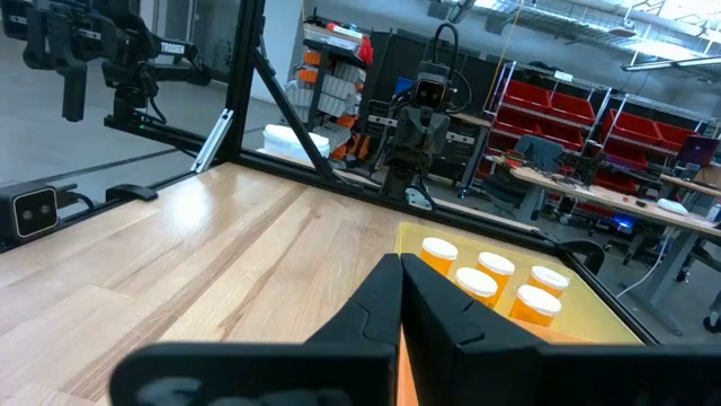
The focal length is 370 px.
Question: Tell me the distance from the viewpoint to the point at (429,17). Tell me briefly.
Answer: Depth: 14.8 feet.

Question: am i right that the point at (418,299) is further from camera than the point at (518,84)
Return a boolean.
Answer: False

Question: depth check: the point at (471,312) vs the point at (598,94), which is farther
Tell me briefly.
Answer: The point at (598,94), by depth.

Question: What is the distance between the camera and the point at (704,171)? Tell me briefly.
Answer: 11.3 feet or so.

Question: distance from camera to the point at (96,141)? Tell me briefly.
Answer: Approximately 9.3 feet.

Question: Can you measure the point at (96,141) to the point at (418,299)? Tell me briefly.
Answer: approx 11.5 feet

